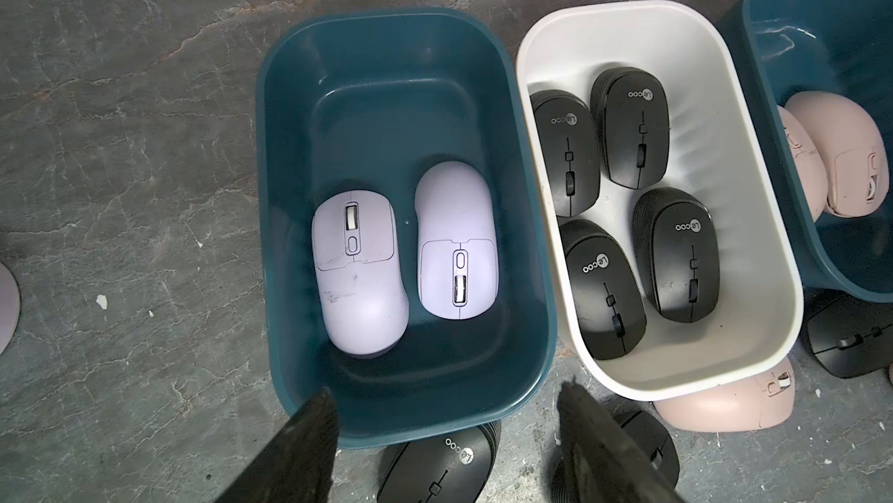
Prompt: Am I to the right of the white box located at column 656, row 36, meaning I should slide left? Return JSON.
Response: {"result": false}

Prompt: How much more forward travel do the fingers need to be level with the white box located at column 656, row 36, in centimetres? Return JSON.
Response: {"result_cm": 24.9}

